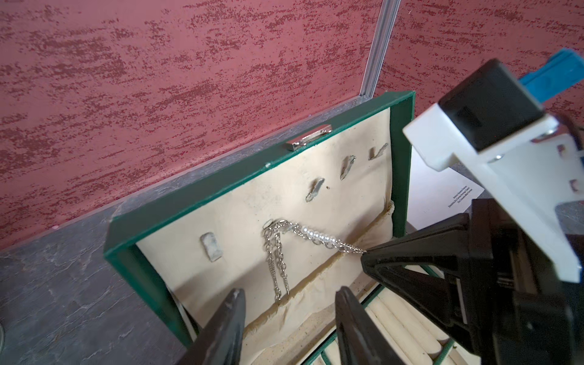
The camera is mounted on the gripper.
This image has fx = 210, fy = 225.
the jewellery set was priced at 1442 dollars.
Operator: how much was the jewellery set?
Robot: 1442 dollars
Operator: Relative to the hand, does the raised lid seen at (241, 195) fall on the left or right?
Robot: left
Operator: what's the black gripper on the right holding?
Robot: the end of a chain necklace
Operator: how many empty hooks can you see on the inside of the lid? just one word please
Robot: four
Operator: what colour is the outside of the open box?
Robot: the outside of the box is green.
